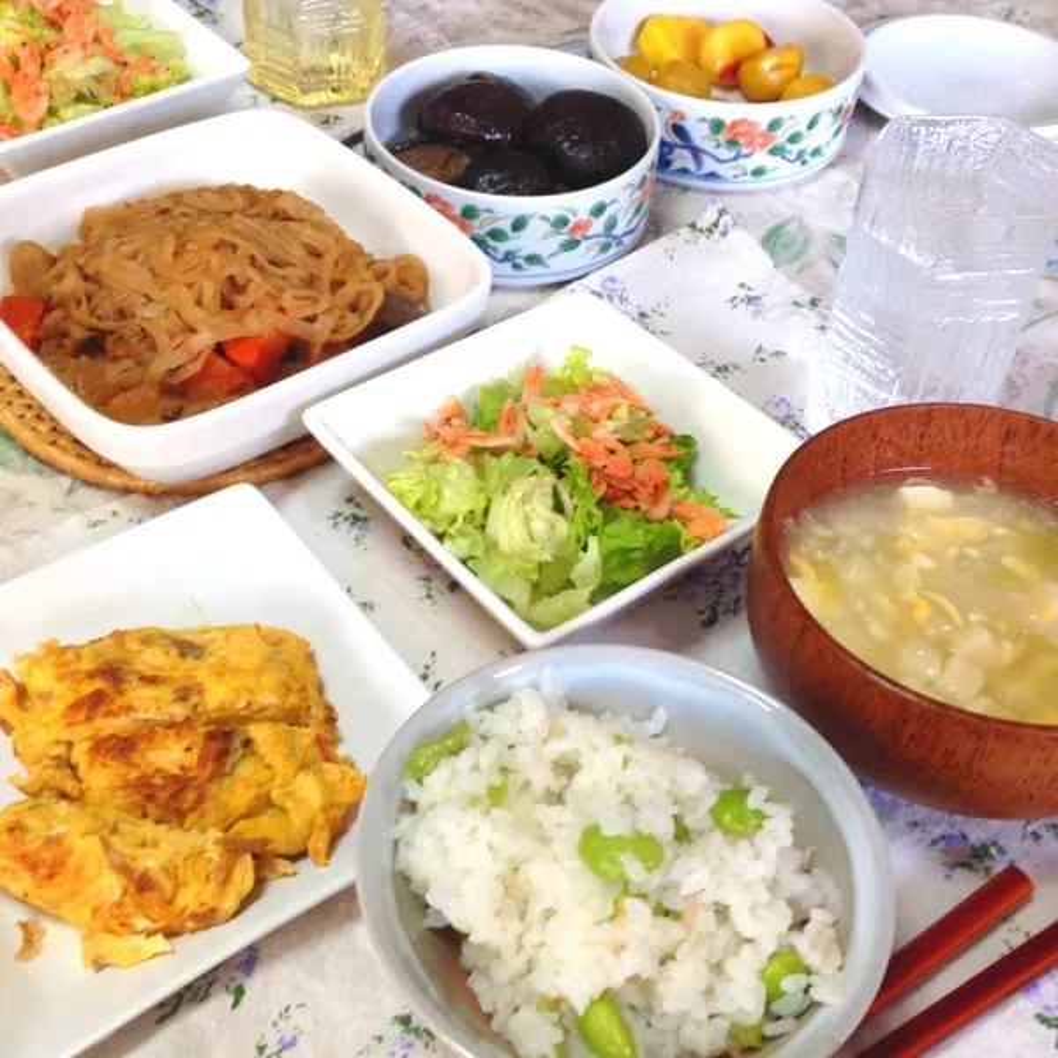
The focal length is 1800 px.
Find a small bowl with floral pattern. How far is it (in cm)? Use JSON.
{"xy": [522, 219], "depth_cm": 61.3}
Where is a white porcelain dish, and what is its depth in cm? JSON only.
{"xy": [549, 341], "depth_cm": 58.9}
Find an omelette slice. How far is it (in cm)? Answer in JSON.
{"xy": [217, 783], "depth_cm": 46.3}
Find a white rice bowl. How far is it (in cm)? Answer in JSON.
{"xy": [575, 907], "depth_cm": 42.4}
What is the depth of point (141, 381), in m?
0.567
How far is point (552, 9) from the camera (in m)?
0.819
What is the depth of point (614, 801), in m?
0.443
